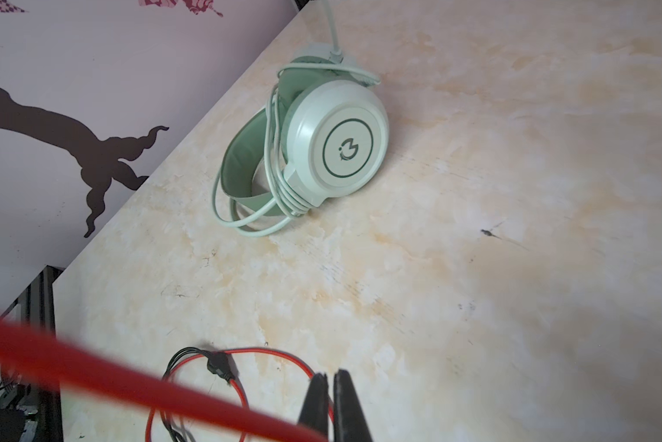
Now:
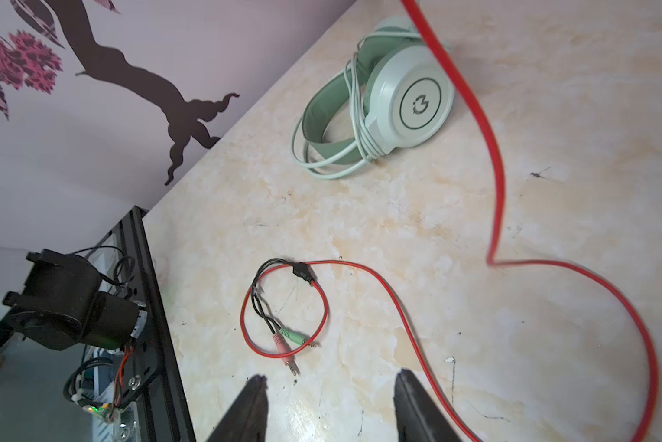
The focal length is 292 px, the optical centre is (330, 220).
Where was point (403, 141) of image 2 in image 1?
[333, 192]
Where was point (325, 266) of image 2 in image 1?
[248, 357]
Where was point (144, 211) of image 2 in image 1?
[58, 270]
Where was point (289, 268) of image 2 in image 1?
[204, 360]
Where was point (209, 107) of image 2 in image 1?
[132, 144]
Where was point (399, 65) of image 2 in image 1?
[319, 104]
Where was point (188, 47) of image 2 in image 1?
[95, 79]
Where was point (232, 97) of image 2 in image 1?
[160, 131]
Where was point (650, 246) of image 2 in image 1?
[630, 337]
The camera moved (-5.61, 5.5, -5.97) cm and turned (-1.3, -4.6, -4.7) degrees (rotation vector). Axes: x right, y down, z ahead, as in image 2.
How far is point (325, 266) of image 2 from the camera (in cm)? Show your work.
Match in image 1: (248, 357)
Lens distortion: small, but non-square pixels can throw off triangulation
Depth by eye ≈ 33.4 cm
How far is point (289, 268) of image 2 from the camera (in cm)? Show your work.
Match in image 1: (204, 360)
Lens distortion: small, but non-square pixels can throw off triangulation
Depth by eye ≈ 35.8 cm
